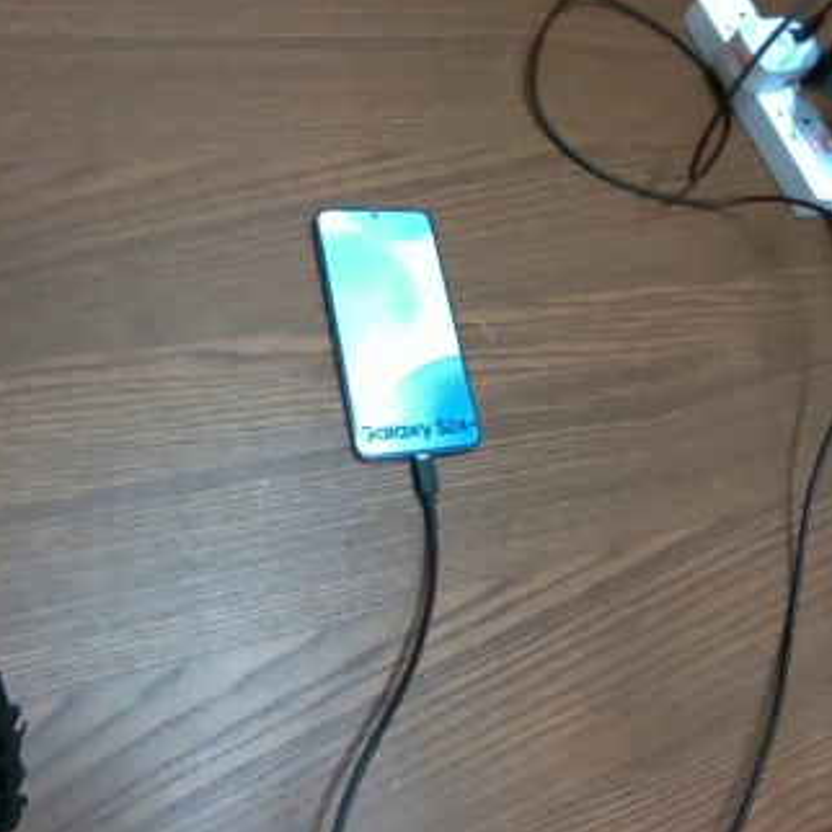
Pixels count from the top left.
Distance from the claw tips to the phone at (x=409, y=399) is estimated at 38 cm.
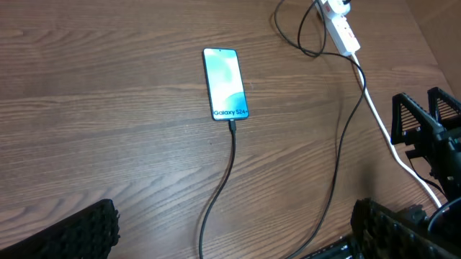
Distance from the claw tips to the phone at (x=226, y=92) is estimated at 39 cm.
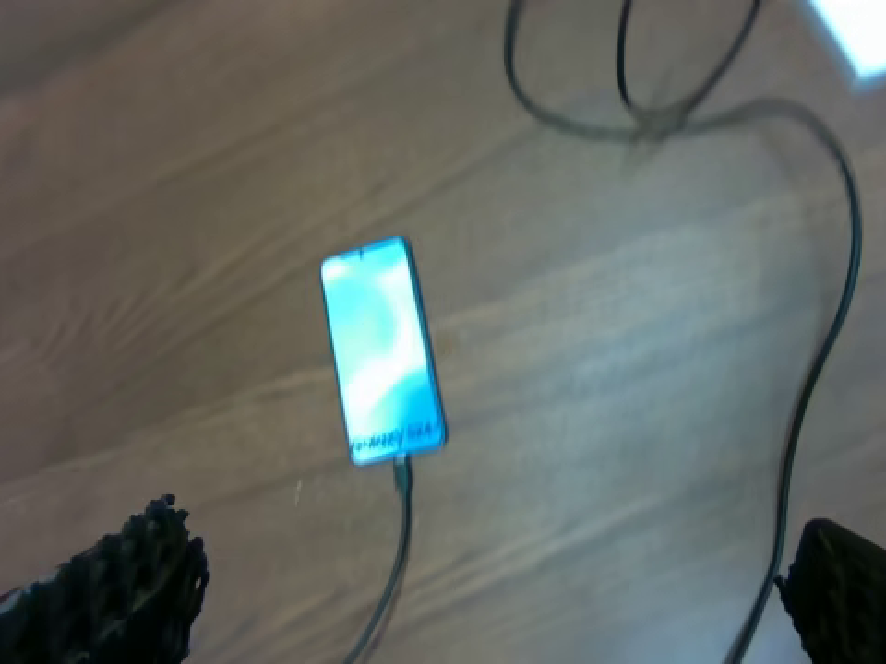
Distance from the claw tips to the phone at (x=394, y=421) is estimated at 35 cm.
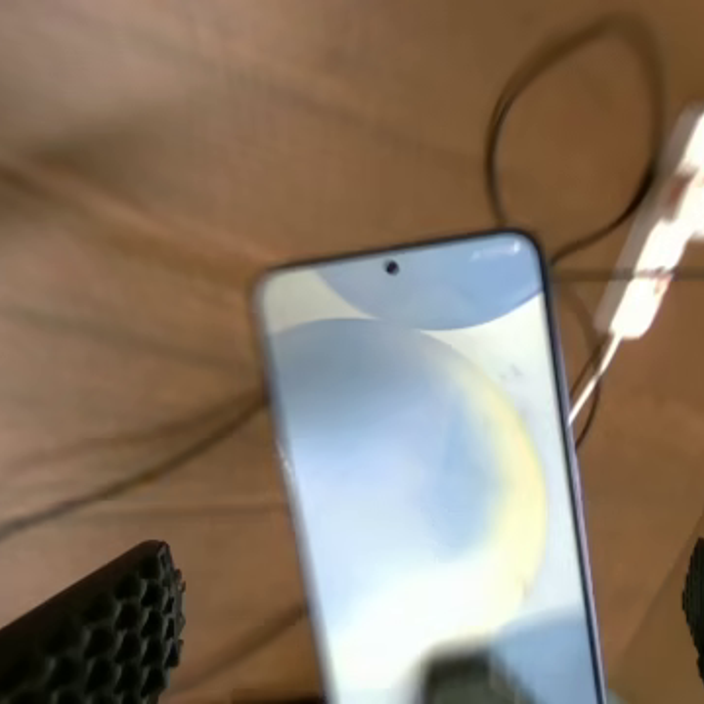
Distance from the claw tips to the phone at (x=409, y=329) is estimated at 8 cm.
